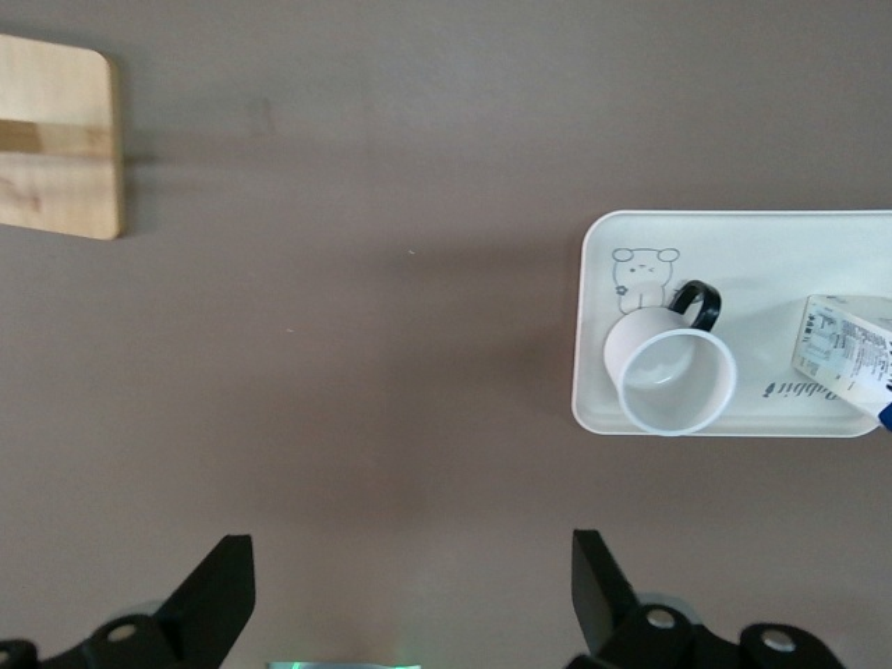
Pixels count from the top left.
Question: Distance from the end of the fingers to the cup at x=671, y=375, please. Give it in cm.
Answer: Approx. 42.6 centimeters

